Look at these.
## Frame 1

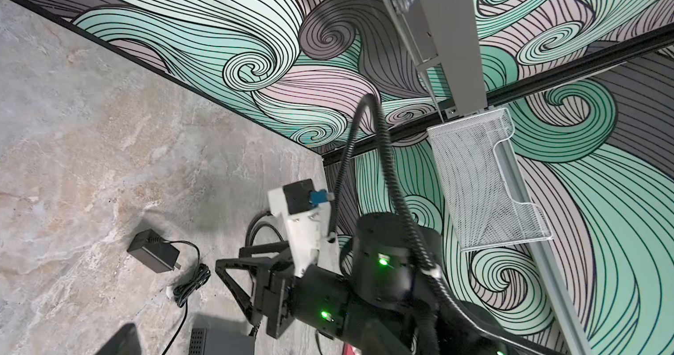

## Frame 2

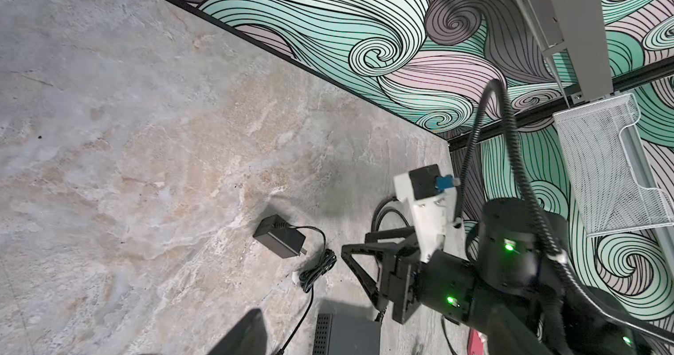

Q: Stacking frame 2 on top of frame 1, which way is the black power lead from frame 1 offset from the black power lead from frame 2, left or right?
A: Left.
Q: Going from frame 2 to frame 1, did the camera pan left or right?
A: Right.
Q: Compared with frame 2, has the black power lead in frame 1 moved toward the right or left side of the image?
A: Left.
